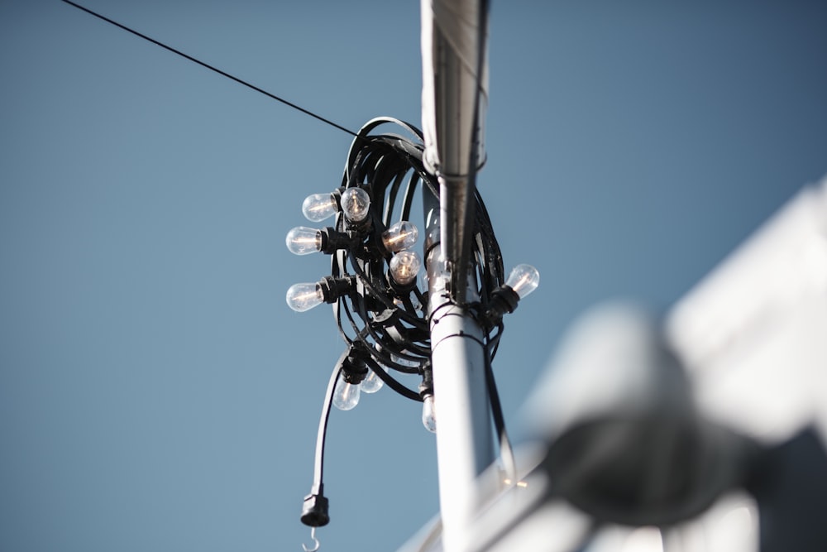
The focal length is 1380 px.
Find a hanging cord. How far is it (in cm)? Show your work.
Location: (317, 489)
Endpoints: (314, 537), (346, 350)
Size in the image = √((346 - 314)² + (537 - 350)²) = 190 px
True size ≈ 29.0 cm
Distance = focal length × true size / size in the image = 1380 × 29.0 / 190 = 210.6 cm
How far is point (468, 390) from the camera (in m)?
1.91
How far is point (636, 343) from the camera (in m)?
1.14
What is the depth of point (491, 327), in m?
2.06
